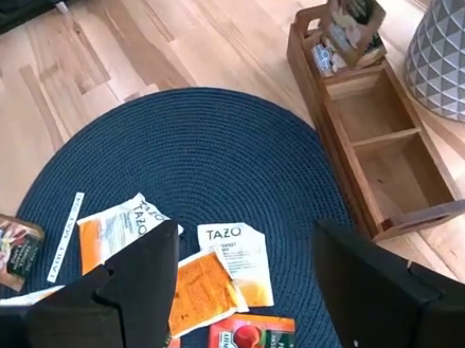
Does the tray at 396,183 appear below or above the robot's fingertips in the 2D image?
above

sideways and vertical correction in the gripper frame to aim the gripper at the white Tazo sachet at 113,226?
117 millimetres to the left; 117 millimetres down

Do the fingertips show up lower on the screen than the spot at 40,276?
no

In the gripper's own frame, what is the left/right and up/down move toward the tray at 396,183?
164 millimetres to the right; 71 millimetres down

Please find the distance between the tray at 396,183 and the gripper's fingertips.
280 millimetres

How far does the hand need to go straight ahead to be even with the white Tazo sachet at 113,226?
211 millimetres

